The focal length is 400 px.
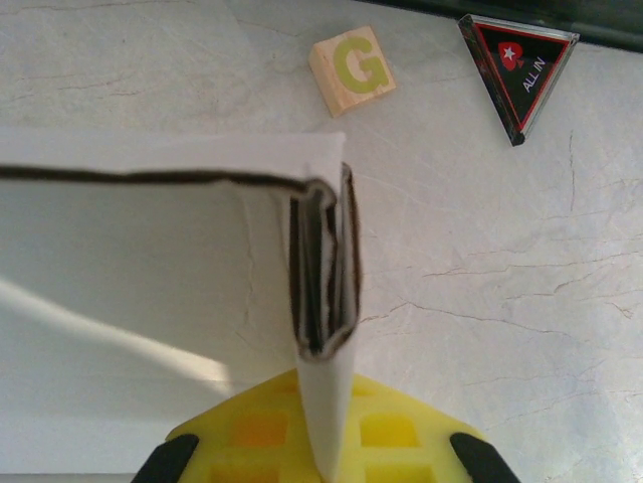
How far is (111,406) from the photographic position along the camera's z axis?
0.517 ft

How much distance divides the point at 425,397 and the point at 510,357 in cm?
5.4

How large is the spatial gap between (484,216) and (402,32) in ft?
0.33

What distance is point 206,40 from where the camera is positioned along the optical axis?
0.17m

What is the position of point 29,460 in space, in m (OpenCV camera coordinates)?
(-0.112, 0.085, 0.153)

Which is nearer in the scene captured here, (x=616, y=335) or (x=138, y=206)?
(x=138, y=206)

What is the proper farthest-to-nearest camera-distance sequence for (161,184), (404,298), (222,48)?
(404,298) → (222,48) → (161,184)

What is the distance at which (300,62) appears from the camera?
181 millimetres

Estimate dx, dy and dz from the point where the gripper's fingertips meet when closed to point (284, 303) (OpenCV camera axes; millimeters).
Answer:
(-14, -12, 61)

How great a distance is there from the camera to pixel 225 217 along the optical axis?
148 millimetres

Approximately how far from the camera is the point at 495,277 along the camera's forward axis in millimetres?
208

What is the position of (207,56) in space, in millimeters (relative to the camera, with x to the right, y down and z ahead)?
(-47, -81, 170)

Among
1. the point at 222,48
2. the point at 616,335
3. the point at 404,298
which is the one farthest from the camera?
the point at 616,335

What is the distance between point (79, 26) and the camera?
157mm

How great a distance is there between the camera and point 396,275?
0.19 meters

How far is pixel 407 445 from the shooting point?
0.218 ft

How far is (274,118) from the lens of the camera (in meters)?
0.18

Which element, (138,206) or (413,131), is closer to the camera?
(138,206)

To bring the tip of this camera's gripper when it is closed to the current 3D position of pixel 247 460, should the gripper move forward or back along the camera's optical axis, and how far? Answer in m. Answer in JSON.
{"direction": "back", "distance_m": 0.035}

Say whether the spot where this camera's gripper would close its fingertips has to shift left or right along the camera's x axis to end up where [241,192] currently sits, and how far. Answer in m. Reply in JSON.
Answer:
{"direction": "left", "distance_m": 0.029}

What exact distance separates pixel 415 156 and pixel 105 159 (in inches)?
5.44

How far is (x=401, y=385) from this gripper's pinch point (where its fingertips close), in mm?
115

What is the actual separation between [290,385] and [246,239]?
3.04 inches

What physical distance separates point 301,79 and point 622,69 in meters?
0.19

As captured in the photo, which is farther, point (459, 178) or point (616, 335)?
point (616, 335)

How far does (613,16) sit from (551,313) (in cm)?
16.0

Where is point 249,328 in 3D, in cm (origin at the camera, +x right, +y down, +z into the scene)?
(-2.7, 3.4, 15.6)
